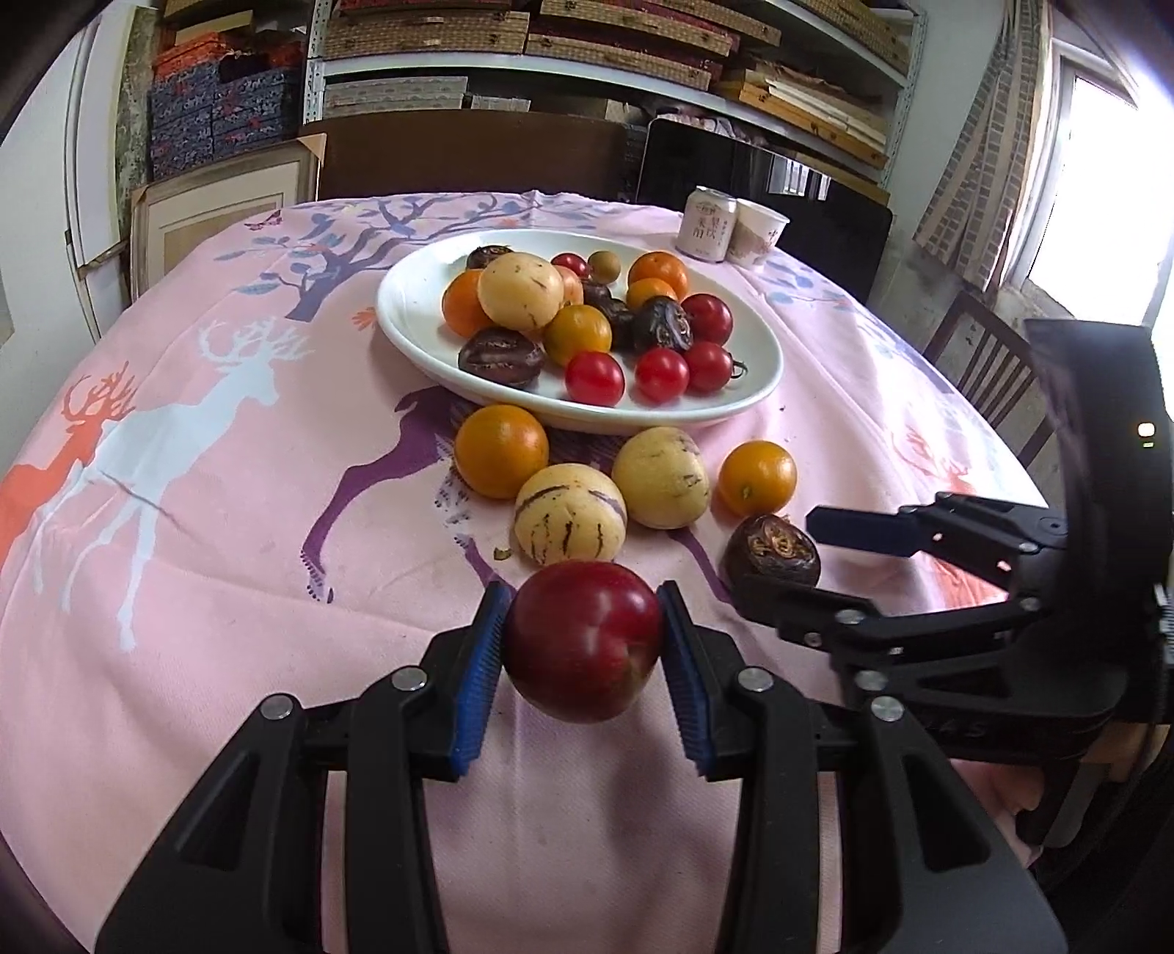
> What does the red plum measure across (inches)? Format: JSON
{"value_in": 1.4}
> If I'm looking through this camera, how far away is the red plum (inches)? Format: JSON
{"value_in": 3.6}
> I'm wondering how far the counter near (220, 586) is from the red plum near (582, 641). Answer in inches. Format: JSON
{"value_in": 5.5}
